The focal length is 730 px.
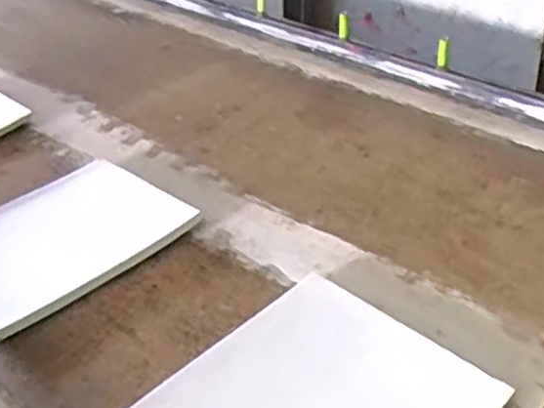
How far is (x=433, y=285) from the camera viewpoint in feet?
2.467

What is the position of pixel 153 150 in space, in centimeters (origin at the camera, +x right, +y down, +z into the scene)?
(-16.2, -7.3, 99.2)

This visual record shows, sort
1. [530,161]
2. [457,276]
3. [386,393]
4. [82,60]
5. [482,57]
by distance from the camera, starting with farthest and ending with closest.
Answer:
[482,57]
[82,60]
[530,161]
[457,276]
[386,393]

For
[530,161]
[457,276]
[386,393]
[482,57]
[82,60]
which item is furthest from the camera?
[482,57]

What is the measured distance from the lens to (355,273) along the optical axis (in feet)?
2.542

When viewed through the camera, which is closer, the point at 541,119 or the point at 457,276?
the point at 457,276

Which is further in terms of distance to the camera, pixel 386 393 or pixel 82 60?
pixel 82 60

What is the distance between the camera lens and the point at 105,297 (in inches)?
29.75

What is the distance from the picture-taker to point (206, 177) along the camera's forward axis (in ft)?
3.075

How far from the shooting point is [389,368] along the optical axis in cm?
63.4

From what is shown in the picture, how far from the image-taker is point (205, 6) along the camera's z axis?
1.412 metres

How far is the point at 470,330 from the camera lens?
69.9 cm

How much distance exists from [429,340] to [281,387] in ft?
0.476

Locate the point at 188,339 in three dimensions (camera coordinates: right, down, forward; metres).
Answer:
(-0.082, 0.131, 0.703)

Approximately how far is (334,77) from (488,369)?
0.631 meters

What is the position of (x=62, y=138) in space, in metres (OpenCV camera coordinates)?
(-0.300, -0.094, 1.029)

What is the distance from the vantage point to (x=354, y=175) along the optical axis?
936mm

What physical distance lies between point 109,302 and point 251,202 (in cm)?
22.2

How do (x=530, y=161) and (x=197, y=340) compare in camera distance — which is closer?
(x=197, y=340)

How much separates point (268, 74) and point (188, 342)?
59.8cm

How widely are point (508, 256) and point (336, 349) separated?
10.03 inches

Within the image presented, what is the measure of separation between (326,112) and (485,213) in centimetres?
30.4

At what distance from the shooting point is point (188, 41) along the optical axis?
1264mm
